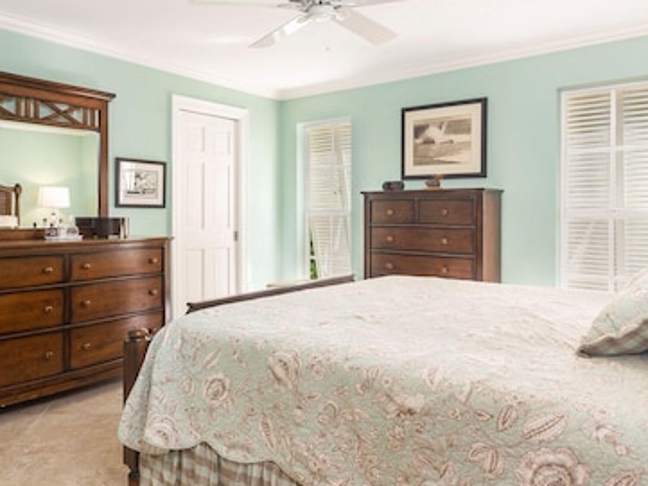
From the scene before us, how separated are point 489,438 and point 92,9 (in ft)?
11.1

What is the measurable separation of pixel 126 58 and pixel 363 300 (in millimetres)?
3017

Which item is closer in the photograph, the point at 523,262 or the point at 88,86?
the point at 88,86

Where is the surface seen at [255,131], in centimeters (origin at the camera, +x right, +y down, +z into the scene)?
(-76, -121, 552)

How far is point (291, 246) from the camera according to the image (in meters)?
5.81

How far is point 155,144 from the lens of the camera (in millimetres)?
4402

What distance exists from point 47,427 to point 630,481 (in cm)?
283

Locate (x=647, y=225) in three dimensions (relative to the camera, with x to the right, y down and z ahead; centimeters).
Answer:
(232, -14, 411)

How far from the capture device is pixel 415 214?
439cm

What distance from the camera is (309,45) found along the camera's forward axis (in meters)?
4.14

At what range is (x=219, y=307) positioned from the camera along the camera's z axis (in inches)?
87.1

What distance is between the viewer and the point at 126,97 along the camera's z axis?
163 inches

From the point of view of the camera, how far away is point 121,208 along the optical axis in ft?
13.5

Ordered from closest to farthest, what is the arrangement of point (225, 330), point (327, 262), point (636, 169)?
point (225, 330) < point (636, 169) < point (327, 262)

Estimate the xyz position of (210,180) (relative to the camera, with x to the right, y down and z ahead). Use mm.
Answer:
(-1141, -629, 5057)

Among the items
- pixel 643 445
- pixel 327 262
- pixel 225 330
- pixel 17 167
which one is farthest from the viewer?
pixel 327 262

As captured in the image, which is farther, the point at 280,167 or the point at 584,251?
the point at 280,167

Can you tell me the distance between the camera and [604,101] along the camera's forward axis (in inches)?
167

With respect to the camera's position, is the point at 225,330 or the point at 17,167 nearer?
the point at 225,330

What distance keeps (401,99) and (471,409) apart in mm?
4101

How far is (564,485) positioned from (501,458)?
131mm

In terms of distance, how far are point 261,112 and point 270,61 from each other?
106 cm

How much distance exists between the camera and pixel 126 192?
13.6 feet
